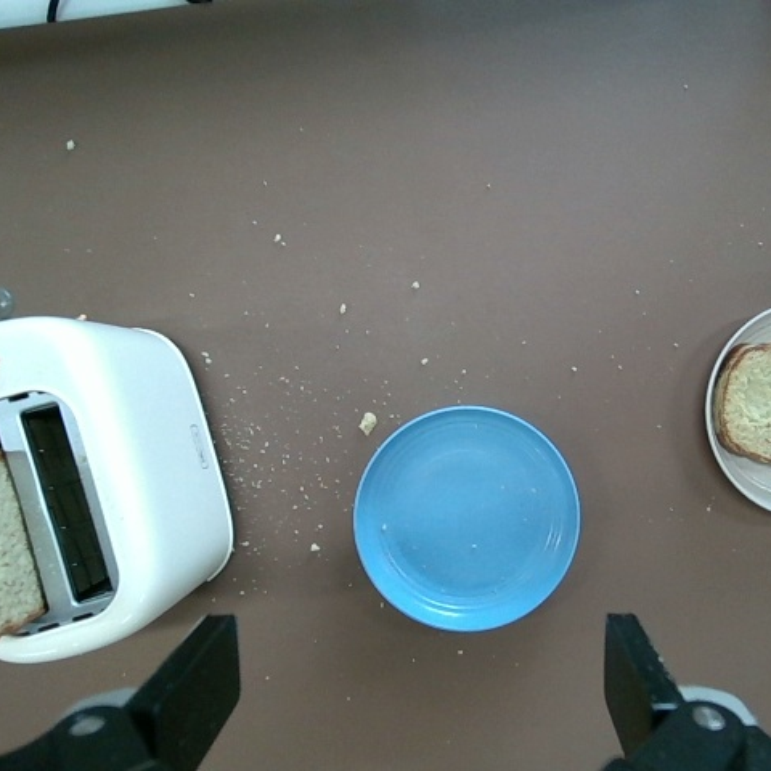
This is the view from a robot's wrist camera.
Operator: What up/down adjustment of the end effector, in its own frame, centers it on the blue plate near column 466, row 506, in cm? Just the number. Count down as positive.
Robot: 7.5
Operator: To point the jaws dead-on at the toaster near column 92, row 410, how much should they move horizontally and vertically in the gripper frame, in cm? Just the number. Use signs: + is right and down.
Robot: (-22.7, -3.1)
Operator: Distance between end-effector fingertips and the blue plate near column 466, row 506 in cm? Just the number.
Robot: 39.9
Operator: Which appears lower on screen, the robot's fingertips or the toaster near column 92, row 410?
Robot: the robot's fingertips
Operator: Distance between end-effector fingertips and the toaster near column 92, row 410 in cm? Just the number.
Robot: 32.7
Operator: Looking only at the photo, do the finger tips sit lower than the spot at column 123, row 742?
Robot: no
